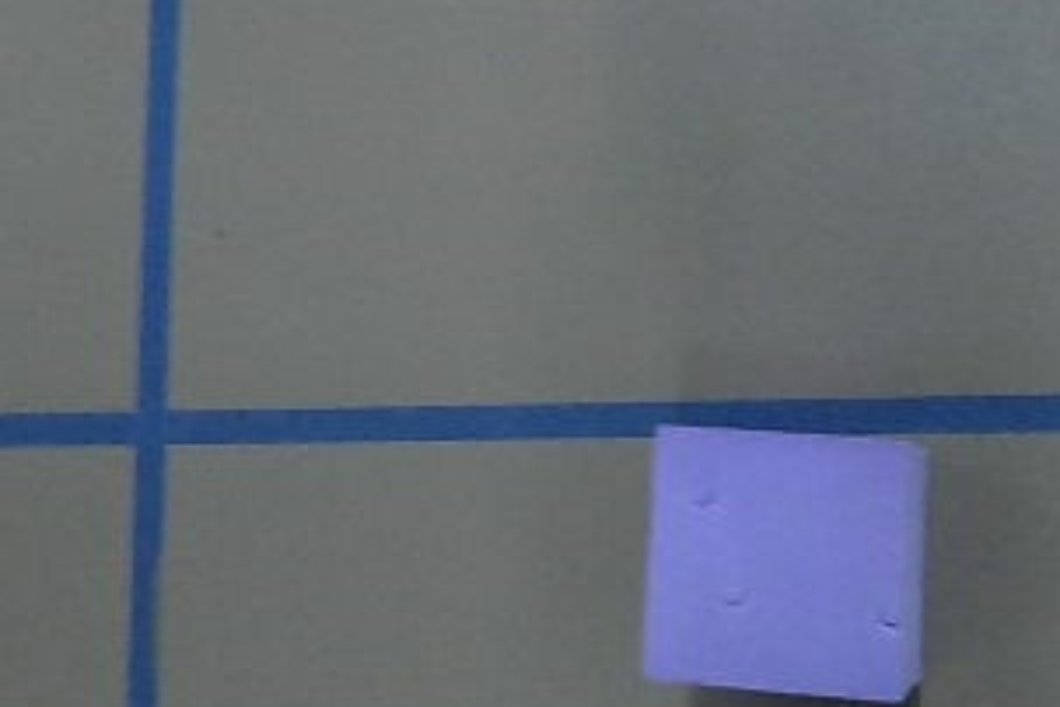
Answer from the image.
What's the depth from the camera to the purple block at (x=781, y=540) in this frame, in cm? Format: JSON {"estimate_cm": 38.1}
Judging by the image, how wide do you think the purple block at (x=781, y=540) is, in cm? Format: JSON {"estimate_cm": 6.4}
